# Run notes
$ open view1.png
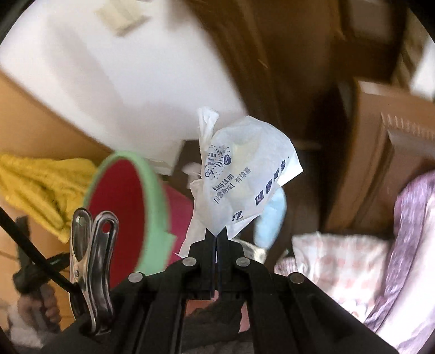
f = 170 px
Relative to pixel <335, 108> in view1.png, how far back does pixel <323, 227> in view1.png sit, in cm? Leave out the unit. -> 8.8
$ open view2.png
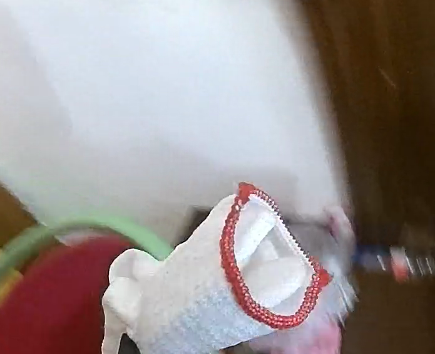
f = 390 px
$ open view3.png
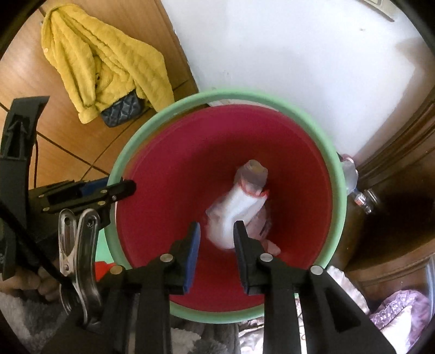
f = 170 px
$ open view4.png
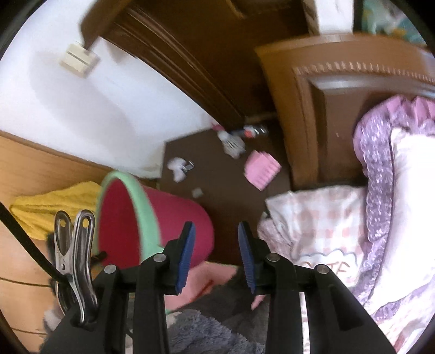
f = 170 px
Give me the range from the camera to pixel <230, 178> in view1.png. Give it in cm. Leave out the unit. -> 12.5
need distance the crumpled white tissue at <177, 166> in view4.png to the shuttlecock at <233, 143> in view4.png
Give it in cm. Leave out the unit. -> 21.5
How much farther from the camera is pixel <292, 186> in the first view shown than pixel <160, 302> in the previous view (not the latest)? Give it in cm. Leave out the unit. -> 32.8
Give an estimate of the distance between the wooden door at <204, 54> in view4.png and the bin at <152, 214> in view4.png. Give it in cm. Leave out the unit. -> 27.9
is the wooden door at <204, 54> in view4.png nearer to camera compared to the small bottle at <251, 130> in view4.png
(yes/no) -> yes
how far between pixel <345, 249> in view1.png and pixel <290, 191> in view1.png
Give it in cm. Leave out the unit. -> 18.9
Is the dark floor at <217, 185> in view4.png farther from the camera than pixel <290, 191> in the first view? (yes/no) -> yes
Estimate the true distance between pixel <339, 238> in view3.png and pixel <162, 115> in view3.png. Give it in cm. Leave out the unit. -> 22.8
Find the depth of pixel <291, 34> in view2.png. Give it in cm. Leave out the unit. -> 34.7
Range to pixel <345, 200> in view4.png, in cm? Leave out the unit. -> 25.6
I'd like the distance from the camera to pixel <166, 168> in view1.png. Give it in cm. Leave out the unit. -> 101.5
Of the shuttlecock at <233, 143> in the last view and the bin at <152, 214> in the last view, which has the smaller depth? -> bin
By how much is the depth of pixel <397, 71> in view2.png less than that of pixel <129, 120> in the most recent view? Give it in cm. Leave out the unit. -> 18.4
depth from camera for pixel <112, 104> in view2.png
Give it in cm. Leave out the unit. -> 53.0
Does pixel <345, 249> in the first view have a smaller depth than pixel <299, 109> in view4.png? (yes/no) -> no
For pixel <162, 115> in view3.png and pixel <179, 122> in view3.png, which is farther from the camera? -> pixel <179, 122> in view3.png
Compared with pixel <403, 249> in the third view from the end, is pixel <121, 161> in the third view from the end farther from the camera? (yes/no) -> yes
